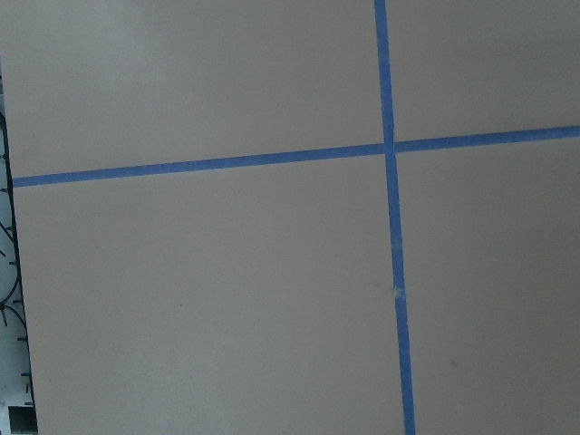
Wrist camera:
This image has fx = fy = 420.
- i need the depth for the spot at pixel (390, 383)
A) 15.6 inches
B) 32.2 inches
C) 7.6 inches
- A
- How far back from the lens is the spot at pixel (72, 214)?
A) 17.4 inches
B) 12.0 inches
- A
- I'm trying to figure out if the spot at pixel (465, 26) or the spot at pixel (44, 43) is closer to the camera. Which?
A) the spot at pixel (465, 26)
B) the spot at pixel (44, 43)
- A
- I'd like the distance from the camera to the spot at pixel (407, 294).
A) 15.4 inches
B) 8.9 inches
C) 5.2 inches
- A
- Checking: how far is the spot at pixel (111, 76) from my camera right now?
A) 10.9 inches
B) 16.8 inches
- B
- Given 33 inches, is the spot at pixel (270, 140) nearer the camera than that?
A) No
B) Yes
- B
- Distance between the spot at pixel (72, 214) and the spot at pixel (390, 383) please
A) 30.9 inches
B) 14.3 inches
- B
